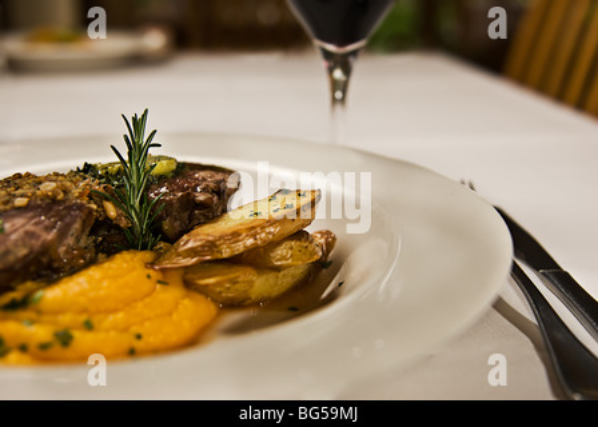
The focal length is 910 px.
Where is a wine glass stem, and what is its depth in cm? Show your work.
Location: (339, 88)
Edge pixels: (338, 143), (339, 52)
Span in pixels = √((339 − 338)² + (143 − 52)²) = 91 px
Actual span ≈ 5.4 cm
Depth = focal length × actual span ÷ span in pixels = 910 × 5.4 ÷ 91 = 54.0 cm
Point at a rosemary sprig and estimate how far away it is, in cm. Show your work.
Location: (136, 186)
Edge pixels: (134, 115), (139, 250)
Span in pixels = √((139 − 134)² + (250 − 115)²) = 135 px
Actual span ≈ 5.8 cm
Depth = focal length × actual span ÷ span in pixels = 910 × 5.8 ÷ 135 = 39.1 cm
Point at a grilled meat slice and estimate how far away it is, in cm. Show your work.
Location: (192, 198)
Edge pixels: (158, 219), (232, 172)
Span in pixels = √((232 − 158)² + (219 − 172)²) = 88 px
Actual span ≈ 3.9 cm
Depth = focal length × actual span ÷ span in pixels = 910 × 3.9 ÷ 88 = 40.3 cm
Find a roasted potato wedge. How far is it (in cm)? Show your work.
Location: (243, 228)
Edge pixels: (154, 264), (321, 196)
Span in pixels = √((321 − 154)² + (264 − 196)²) = 180 px
Actual span ≈ 7.5 cm
Depth = focal length × actual span ÷ span in pixels = 910 × 7.5 ÷ 180 = 37.9 cm
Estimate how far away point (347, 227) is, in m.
0.428
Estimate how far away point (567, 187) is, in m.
0.532
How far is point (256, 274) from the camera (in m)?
0.380
